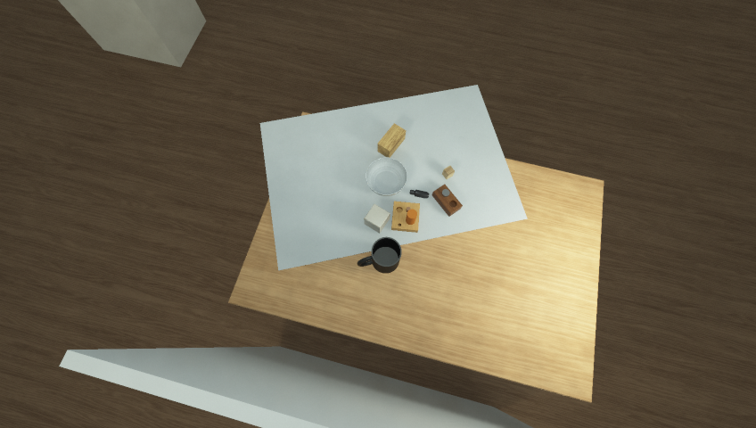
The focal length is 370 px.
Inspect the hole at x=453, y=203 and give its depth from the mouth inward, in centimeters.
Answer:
1.1
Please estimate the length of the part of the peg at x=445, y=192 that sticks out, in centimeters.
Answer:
0.8
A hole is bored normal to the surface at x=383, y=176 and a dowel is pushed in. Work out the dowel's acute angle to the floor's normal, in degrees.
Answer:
1
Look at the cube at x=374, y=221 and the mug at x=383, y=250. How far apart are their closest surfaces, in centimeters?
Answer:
3.4
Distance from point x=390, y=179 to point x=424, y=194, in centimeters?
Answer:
10.3
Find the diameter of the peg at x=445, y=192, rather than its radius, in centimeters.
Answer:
1.9
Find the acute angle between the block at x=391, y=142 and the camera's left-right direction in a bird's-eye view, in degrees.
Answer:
54
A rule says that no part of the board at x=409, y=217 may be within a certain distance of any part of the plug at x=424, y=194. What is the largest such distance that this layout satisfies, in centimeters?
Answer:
2.1
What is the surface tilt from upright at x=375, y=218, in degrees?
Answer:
89
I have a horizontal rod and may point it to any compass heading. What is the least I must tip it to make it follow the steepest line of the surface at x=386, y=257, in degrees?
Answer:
0
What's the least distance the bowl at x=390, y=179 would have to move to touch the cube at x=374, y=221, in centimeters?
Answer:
3.2
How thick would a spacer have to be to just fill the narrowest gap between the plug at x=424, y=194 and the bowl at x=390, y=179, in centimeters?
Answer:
2.1
